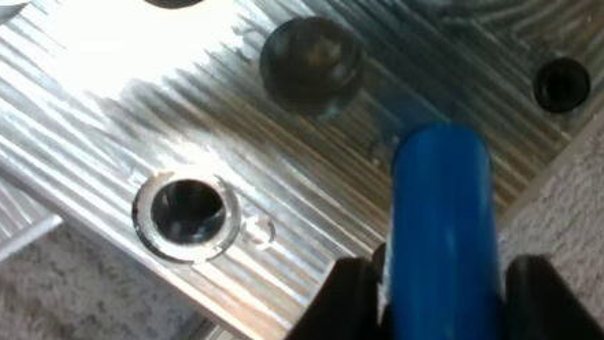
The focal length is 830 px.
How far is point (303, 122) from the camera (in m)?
0.15
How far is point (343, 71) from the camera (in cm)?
15.0
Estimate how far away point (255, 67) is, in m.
0.15
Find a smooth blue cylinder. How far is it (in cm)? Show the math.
Pixel: (445, 291)
Edge pixels: (391, 262), (498, 258)
Apparent size = sqrt((498 - 391)^2 + (262 - 258)^2) = 107 px
Actual size ≈ 1.4 cm
Depth = focal length * actual size / apparent size = 830 * 1.4 / 107 = 10.9 cm
